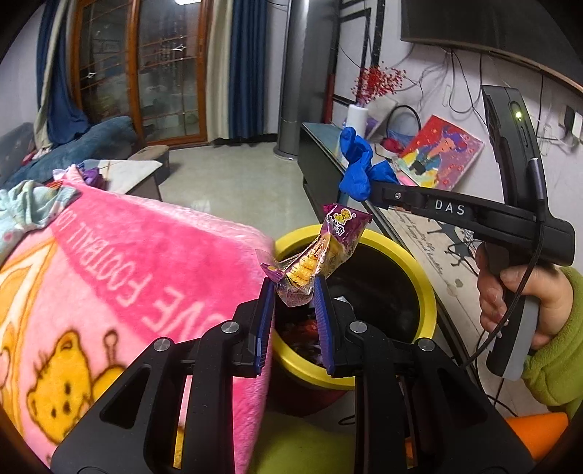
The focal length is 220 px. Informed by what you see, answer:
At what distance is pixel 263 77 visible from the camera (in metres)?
1.635

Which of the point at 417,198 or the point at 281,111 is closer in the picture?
the point at 417,198

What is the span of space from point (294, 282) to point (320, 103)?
1.909 meters

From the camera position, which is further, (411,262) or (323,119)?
(323,119)

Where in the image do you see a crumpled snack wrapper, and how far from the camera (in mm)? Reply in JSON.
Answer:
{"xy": [321, 255], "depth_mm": 133}

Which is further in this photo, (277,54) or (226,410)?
(277,54)

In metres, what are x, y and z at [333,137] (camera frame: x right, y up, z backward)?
(0.215, 0.483, -1.063)

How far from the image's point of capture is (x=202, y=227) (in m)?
0.290

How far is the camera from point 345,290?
1.494 feet

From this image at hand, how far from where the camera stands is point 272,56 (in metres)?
1.569

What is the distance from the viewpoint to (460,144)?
591 millimetres

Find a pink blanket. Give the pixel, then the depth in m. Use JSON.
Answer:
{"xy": [128, 263], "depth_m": 0.232}

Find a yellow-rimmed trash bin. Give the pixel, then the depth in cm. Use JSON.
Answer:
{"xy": [419, 270], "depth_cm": 32.1}

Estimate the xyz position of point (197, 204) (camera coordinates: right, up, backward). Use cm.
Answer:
(-57.5, 17.1, -129.2)

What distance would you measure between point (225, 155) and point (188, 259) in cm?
182.8

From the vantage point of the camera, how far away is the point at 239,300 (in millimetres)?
214

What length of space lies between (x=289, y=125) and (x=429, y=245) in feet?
5.108

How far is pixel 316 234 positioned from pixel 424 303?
211 millimetres

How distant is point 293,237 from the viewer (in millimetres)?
365

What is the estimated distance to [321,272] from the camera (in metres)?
0.131

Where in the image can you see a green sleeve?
[558, 357]
